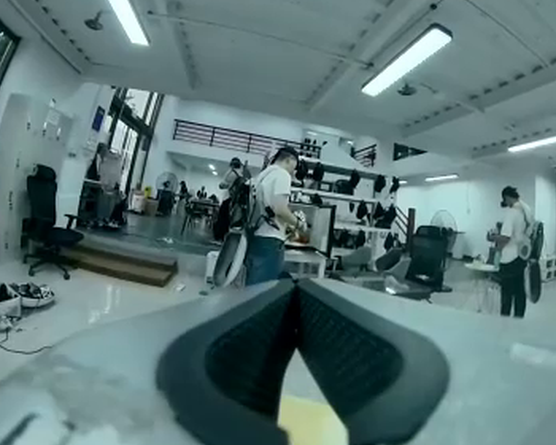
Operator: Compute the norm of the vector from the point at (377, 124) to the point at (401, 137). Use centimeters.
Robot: Best guess: 48.4 centimeters.
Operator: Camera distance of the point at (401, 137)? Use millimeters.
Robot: Looks like 3563 millimeters.
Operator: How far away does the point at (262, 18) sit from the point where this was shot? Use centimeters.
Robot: It's about 162.1 centimeters away.
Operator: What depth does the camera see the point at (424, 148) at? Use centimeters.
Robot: That's 365.3 centimeters.
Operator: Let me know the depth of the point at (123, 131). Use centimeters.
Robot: Approximately 444.1 centimeters.
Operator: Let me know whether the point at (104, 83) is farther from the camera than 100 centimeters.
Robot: yes
